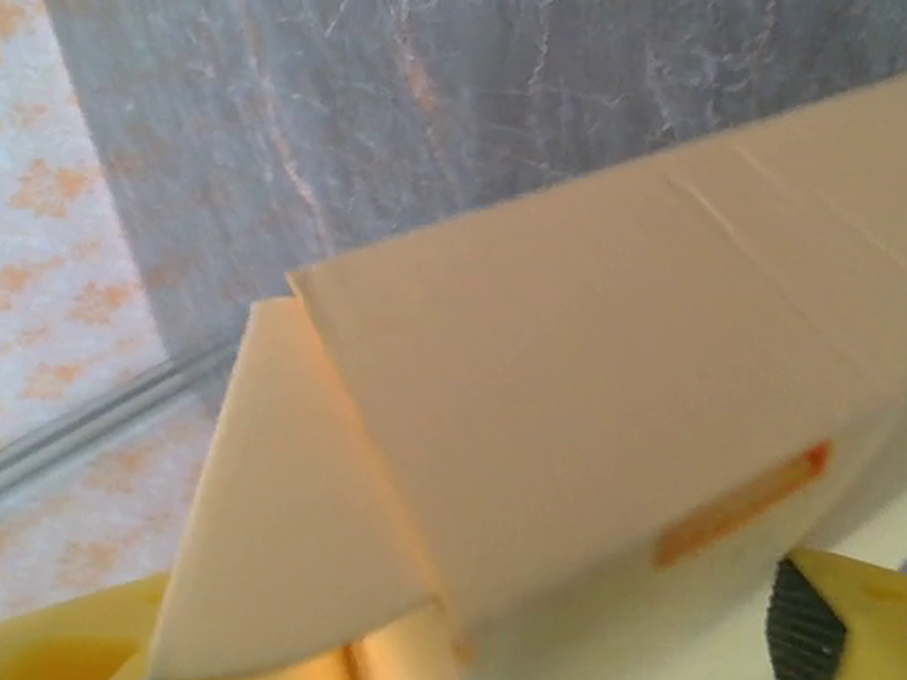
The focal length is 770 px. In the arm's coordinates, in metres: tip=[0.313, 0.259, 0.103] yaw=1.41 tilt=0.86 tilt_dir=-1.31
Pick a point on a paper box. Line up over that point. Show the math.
Paper box: at (640, 342)
Spot straight below the gripper: (884, 262)
Error right in the image ≈ -0.003 m
Error up in the image ≈ 0.028 m, ignoring height (the point only appears below the landing spot because of the viewpoint)
Image right, in the arm's axes = (cos(yaw), sin(yaw)) = (cos(1.41), sin(1.41)) = (0.160, 0.987)
Image up, in the arm's axes = (-sin(yaw), cos(yaw)) = (-0.987, 0.160)
Move = error right · image right + error up · image up = -0.003 · (0.160, 0.987) + 0.028 · (-0.987, 0.160) = (-0.028, 0.002) m
Goal = tip + move = (0.313, 0.259) + (-0.028, 0.002) = (0.285, 0.261) m
Distance to move = √((-0.028)² + 0.002²) = 0.028 m
Lined up to begin with (within 0.02 m)? 0.028 ≥ 0.02, so no
